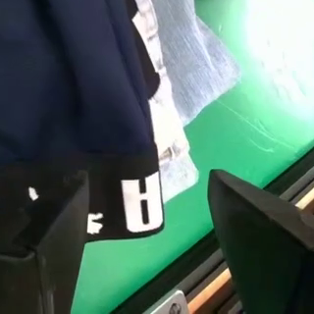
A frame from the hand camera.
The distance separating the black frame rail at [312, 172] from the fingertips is two hundred thirty-five millimetres.
